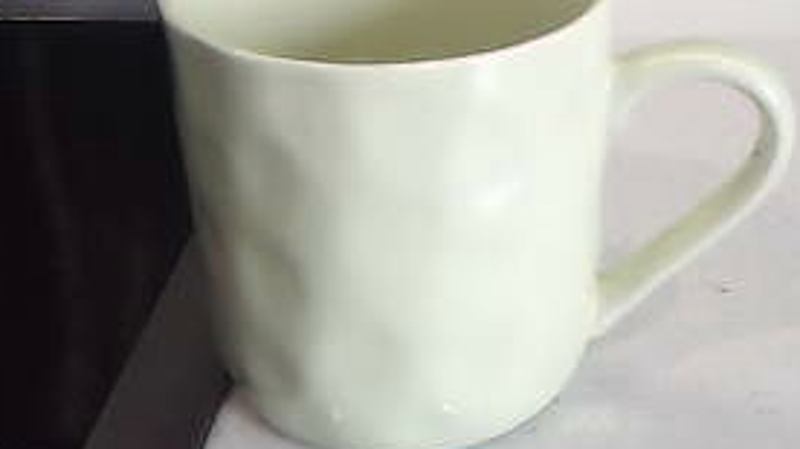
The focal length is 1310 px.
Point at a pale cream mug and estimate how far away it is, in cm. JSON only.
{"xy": [398, 186], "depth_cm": 24.4}
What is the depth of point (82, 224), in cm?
35.4
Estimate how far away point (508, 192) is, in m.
0.26
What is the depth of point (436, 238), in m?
0.25
